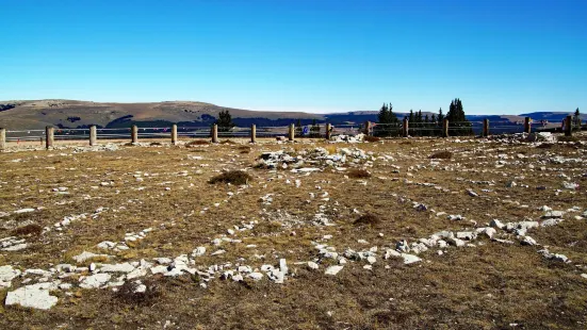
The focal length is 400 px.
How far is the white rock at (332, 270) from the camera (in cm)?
752.0
